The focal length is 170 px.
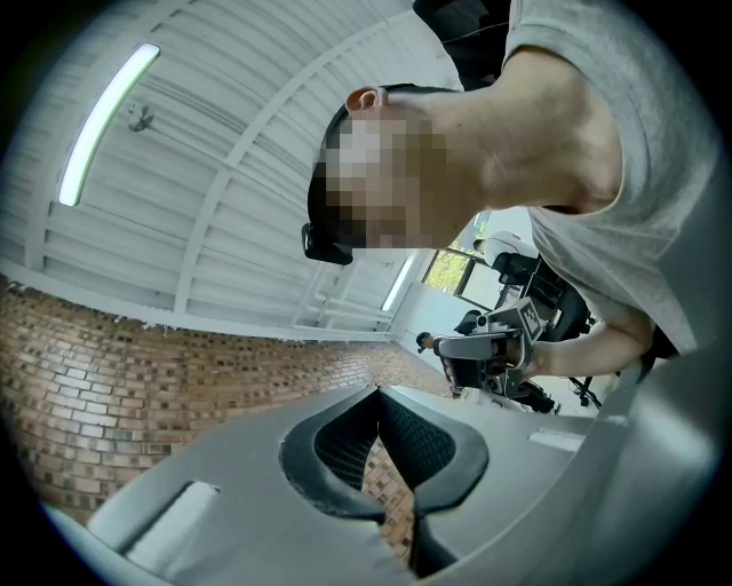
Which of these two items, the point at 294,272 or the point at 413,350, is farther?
the point at 413,350

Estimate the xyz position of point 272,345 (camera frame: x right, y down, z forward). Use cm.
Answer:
(-90.1, 48.7, 146.7)

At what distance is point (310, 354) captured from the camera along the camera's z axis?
65.49 inches

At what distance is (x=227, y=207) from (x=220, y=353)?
47.79 inches

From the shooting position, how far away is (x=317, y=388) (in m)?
1.240

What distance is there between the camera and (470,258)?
330.9 centimetres

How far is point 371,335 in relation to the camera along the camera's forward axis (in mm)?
2976

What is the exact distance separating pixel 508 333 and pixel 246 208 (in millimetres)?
1902

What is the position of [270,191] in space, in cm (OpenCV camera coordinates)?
(-93.1, -96.9, 137.1)

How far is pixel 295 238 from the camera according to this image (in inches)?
69.02

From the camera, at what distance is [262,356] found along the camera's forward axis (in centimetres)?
124.1

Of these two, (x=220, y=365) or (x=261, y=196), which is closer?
(x=220, y=365)

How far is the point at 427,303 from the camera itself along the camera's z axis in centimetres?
347.8

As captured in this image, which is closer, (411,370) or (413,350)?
(411,370)

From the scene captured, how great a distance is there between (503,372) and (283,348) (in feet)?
5.552

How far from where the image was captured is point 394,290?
2975mm

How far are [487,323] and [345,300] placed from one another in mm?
2384

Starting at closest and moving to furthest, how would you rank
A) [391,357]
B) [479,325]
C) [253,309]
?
[479,325] < [253,309] < [391,357]

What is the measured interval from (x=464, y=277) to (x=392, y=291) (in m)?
1.641

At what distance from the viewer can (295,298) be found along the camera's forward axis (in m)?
2.041

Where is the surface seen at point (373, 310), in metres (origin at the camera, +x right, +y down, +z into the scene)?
(0.087, 0.304, 3.005)

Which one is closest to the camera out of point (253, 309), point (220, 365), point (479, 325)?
point (479, 325)

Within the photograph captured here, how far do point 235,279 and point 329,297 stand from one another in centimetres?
108.9
